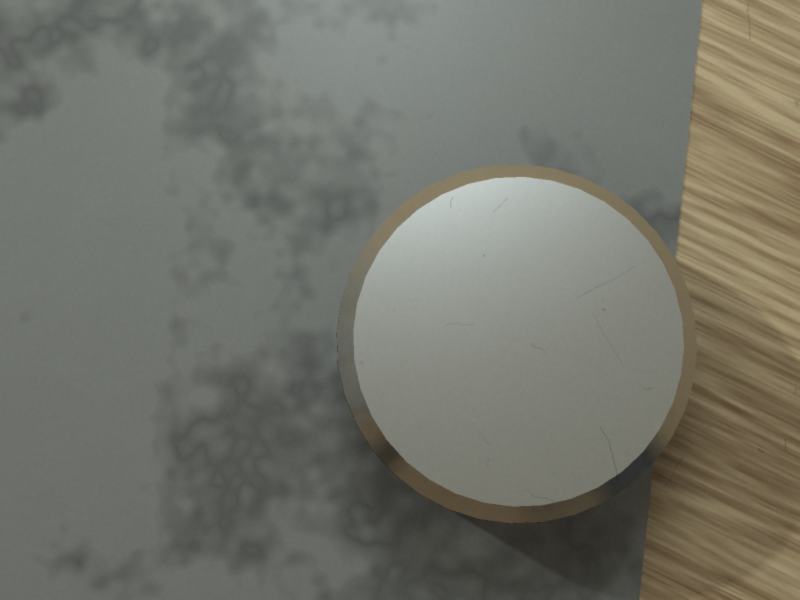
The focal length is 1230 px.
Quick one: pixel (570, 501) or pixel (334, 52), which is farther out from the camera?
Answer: pixel (334, 52)
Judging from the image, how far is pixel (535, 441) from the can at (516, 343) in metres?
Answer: 0.023
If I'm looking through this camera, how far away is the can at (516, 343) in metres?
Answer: 0.287
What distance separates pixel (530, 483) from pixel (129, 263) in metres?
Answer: 0.121
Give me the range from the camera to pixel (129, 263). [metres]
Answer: 0.324
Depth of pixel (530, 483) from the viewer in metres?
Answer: 0.283
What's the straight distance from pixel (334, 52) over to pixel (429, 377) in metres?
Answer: 0.099
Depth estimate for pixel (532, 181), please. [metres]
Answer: 0.291
